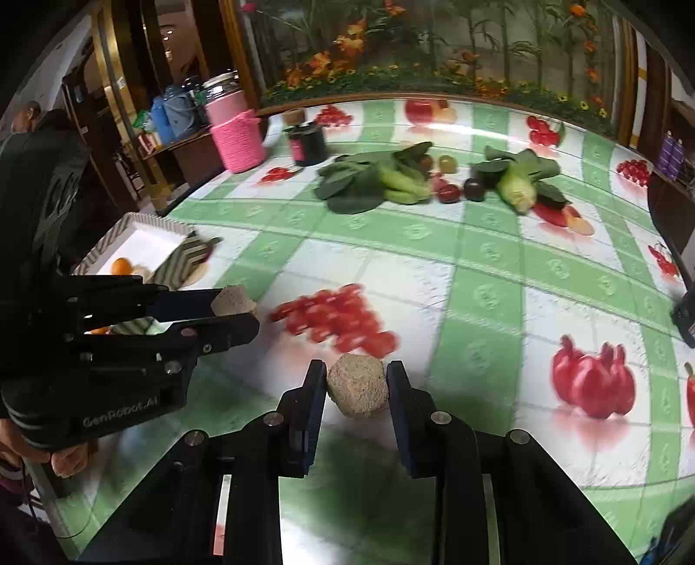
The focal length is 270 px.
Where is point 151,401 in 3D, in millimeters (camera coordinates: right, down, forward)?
(-70, 35, 67)

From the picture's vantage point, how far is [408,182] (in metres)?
0.243

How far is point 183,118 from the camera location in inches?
39.78

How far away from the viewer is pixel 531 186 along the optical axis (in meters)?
0.218

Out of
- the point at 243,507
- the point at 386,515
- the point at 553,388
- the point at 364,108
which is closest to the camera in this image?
the point at 243,507

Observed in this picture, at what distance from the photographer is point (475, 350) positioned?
153 mm

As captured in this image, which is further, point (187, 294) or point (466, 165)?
point (466, 165)

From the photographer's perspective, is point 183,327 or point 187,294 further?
point 187,294

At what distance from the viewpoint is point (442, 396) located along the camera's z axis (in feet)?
0.456

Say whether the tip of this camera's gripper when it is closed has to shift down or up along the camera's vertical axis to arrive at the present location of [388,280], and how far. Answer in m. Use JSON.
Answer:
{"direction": "up", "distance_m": 0.051}

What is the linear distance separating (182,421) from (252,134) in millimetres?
427

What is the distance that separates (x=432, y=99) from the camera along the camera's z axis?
33.5 centimetres

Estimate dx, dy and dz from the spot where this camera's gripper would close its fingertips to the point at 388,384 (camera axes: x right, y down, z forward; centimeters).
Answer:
(1.3, -0.1, -2.1)

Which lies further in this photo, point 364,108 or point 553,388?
point 364,108

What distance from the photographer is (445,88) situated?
0.805 metres

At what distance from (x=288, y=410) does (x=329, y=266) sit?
146 mm

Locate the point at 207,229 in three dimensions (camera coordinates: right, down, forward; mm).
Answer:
(-185, -88, 293)

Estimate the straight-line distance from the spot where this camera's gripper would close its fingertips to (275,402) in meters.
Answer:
0.059

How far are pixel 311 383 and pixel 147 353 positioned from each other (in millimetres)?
70

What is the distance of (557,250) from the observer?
0.196 metres

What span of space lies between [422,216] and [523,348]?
0.154m

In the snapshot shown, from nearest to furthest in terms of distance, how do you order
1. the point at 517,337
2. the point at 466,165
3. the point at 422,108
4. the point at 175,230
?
the point at 517,337
the point at 175,230
the point at 466,165
the point at 422,108

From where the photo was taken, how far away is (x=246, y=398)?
0.152 meters

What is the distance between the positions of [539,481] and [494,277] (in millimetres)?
165

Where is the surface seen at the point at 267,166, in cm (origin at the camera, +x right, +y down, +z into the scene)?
(-14.8, -22.6, 39.8)

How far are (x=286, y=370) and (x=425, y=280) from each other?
11.7cm

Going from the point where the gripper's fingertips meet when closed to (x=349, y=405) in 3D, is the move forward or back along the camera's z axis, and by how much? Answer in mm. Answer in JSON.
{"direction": "back", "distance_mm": 23}
